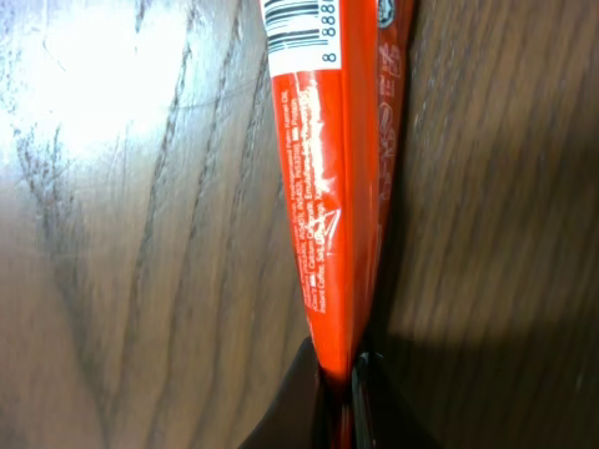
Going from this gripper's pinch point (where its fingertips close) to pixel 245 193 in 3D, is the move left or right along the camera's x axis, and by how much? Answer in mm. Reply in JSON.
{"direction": "left", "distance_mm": 19}

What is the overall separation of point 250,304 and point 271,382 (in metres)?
0.021

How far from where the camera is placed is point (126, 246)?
9.7 centimetres

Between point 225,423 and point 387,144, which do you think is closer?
point 387,144

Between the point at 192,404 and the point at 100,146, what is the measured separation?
0.219 ft

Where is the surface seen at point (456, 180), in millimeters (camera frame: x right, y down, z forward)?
(35, -10, 87)

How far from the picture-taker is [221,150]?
0.090 meters

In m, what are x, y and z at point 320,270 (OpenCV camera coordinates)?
(0.004, 0.009, 0.078)

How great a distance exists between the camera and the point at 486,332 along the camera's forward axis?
94 mm

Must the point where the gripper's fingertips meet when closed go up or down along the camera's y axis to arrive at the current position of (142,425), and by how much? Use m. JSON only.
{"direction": "down", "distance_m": 0.018}

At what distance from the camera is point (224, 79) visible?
87mm

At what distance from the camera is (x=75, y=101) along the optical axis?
0.091 meters

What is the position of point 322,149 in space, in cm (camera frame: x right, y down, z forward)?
(0.4, -1.4, 7.3)

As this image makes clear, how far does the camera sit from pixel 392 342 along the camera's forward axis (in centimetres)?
9.6

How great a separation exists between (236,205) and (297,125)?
27mm

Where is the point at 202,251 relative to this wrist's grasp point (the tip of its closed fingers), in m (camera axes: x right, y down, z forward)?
(-0.029, -0.028, 0.001)

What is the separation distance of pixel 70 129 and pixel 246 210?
42mm

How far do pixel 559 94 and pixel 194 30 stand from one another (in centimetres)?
7.8

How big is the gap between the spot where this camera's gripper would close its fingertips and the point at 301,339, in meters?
0.010

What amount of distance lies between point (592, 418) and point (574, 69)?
0.085 metres

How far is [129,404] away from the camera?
107mm

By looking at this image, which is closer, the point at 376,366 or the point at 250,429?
the point at 376,366

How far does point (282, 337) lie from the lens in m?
0.099

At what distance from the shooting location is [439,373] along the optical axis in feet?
0.318

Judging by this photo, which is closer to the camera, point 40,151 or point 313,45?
point 313,45
